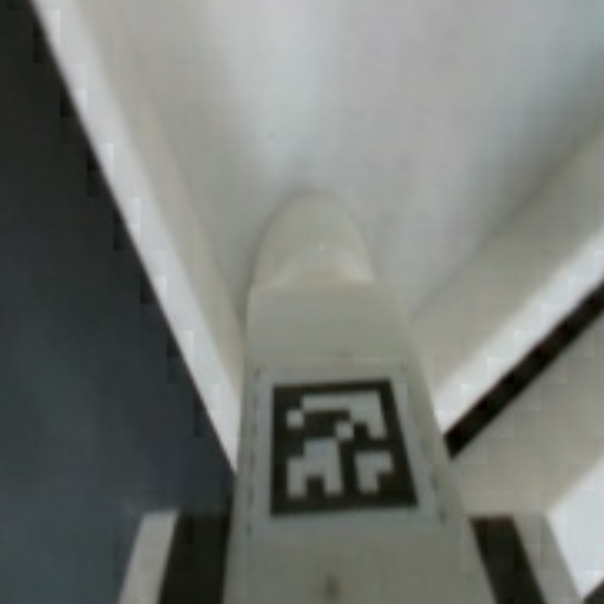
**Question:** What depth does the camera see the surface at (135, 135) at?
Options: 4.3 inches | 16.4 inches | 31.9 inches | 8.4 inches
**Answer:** 4.3 inches

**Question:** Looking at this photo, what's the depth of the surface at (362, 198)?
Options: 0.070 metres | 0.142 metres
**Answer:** 0.142 metres

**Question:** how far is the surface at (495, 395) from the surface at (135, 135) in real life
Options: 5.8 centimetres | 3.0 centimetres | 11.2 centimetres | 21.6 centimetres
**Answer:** 11.2 centimetres

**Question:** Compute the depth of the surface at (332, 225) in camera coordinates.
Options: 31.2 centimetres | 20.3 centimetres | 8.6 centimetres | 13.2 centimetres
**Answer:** 13.2 centimetres

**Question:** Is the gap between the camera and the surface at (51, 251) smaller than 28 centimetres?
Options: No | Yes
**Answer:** Yes

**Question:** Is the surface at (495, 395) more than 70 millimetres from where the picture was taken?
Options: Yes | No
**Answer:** Yes

